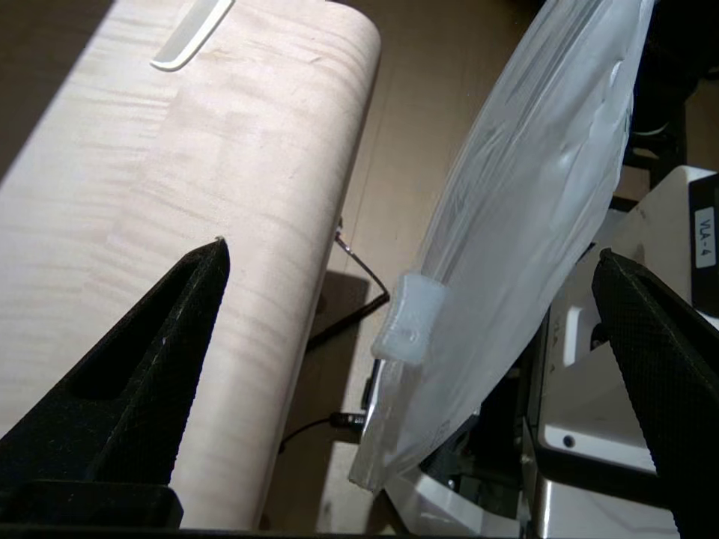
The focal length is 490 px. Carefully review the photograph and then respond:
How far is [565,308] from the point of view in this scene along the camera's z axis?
491mm

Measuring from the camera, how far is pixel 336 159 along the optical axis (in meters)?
0.372

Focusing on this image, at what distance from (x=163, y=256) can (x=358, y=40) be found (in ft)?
0.804

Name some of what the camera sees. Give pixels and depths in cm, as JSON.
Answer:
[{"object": "comb", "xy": [192, 36], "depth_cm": 39.1}]

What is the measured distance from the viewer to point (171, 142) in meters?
0.350

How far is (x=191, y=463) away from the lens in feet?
0.867

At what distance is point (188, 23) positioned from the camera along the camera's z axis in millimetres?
395

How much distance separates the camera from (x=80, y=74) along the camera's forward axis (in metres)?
0.369

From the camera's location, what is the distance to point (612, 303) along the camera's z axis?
0.116 m

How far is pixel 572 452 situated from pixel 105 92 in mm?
511

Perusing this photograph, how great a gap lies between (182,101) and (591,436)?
463mm

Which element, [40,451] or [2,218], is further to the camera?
[2,218]

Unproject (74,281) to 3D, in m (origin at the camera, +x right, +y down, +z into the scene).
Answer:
(-0.176, 0.008, 0.302)

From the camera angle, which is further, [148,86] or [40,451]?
[148,86]

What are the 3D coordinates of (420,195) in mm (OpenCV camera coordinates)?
(160, -195, 1272)

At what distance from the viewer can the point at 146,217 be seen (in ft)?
1.063

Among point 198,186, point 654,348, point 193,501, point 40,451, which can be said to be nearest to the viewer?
point 40,451

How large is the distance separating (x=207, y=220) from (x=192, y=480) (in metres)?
0.161
